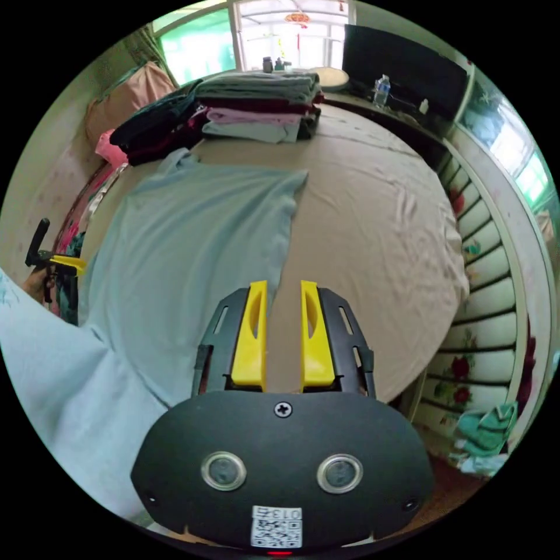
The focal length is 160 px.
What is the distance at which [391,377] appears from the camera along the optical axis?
0.594 ft

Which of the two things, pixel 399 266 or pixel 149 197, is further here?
pixel 149 197

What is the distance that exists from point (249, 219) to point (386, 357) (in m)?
0.304

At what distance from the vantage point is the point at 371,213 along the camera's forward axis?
10.43 inches

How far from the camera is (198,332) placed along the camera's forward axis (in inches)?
8.17

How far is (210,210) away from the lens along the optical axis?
27.2cm

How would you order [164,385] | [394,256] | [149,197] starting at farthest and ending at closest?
1. [149,197]
2. [394,256]
3. [164,385]

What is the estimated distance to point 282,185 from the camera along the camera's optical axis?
0.279 m

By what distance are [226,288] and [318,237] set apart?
162 mm

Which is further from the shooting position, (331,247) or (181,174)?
(181,174)

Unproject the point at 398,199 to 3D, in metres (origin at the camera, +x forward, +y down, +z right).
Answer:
(0.278, -0.186, 0.262)

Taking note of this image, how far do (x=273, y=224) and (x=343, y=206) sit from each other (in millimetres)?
137

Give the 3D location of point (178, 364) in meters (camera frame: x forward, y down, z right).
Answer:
(0.195, 0.119, -0.151)

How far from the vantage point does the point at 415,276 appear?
0.224m

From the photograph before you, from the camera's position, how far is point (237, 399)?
4.5cm

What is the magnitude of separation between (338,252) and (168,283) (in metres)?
0.278

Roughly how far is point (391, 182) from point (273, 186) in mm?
291

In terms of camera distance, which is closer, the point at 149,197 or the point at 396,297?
the point at 396,297

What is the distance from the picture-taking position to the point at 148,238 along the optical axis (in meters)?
0.262

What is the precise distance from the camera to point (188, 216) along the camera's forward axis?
27.1 centimetres

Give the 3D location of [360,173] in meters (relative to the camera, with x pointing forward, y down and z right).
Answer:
(0.303, -0.256, 0.185)

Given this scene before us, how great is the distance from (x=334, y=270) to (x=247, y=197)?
8.06 inches

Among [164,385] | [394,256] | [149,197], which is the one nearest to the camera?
[164,385]
